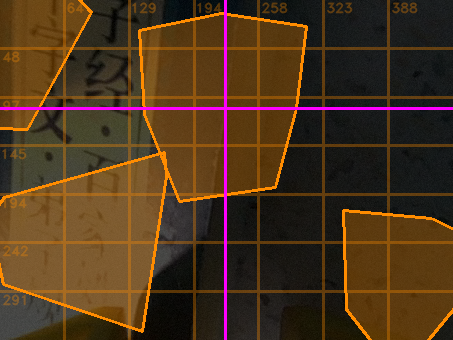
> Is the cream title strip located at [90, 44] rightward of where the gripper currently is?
no
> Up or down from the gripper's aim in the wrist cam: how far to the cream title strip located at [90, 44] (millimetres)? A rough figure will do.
46 mm up
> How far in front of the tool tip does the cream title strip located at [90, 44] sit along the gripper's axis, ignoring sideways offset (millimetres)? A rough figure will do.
around 18 mm
